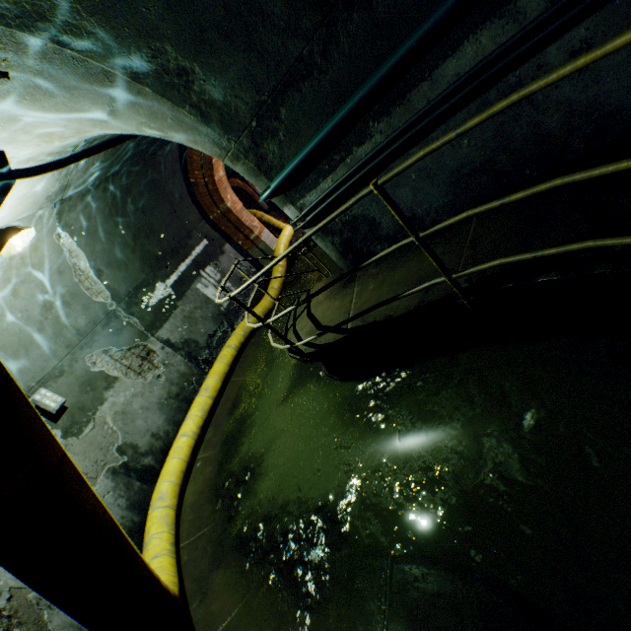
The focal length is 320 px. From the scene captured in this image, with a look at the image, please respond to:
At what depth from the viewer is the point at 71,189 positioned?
16.3ft

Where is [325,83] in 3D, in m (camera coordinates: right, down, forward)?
(0.10, -2.21, 3.00)

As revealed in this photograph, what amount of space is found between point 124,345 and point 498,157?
691 centimetres

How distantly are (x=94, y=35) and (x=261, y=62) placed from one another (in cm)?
133

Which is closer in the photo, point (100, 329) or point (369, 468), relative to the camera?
point (369, 468)

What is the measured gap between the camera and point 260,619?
3.01 m

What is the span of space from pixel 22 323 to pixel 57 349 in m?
0.66

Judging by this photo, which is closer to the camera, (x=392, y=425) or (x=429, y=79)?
(x=429, y=79)

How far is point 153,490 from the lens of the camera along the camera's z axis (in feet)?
17.3

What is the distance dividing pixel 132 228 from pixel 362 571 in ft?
24.9

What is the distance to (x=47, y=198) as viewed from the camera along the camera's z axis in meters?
4.55

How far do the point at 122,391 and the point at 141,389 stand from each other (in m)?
0.35

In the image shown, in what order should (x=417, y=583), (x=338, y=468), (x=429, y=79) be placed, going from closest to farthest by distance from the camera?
(x=417, y=583), (x=429, y=79), (x=338, y=468)

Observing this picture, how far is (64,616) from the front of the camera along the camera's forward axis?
3.00 metres

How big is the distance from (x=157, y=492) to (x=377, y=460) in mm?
3751

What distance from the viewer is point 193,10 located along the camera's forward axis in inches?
100

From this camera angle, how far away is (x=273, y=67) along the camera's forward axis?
2965 millimetres

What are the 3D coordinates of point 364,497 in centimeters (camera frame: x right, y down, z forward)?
(51, 190, 330)

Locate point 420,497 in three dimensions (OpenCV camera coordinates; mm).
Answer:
(959, 1661, 2881)

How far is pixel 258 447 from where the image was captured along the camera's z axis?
213 inches

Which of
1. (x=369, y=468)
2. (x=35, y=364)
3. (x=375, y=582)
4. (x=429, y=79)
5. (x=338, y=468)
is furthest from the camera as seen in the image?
(x=35, y=364)

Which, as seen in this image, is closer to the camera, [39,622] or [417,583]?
[417,583]

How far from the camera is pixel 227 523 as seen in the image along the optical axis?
441 centimetres
